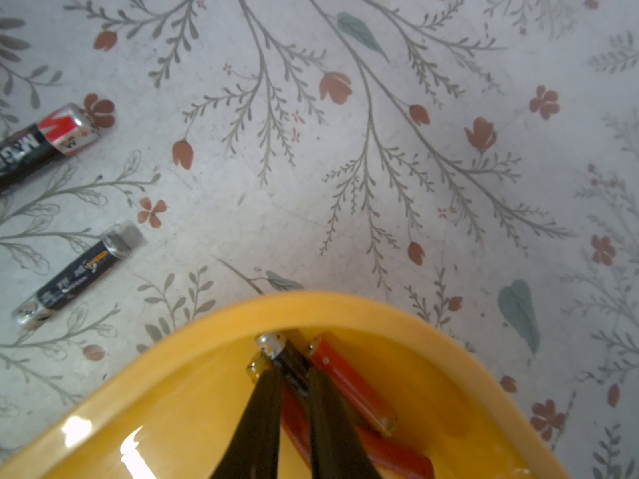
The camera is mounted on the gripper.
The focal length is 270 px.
- Say the depth of pixel (429,189).
- 13.4 centimetres
- How far is pixel (384,261) away from the black battery at (282,353)?
- 5.9 centimetres
- Pixel (32,314) vs pixel (466,251), which is nearer the lens?
- Pixel (32,314)
- What distance is the black battery at (282,353) from the camera at?
- 10.5 centimetres
- Estimate how far pixel (32,314) lies from pixel (429,189) in the physical scene.
- 17.6 centimetres
- camera to pixel (402,117) distance pls
- 13.4 centimetres
- How far does pixel (27,320) lie from the point of view of this shot?
- 9.5 centimetres
- distance camera pixel (384,261)
- 12.7 centimetres
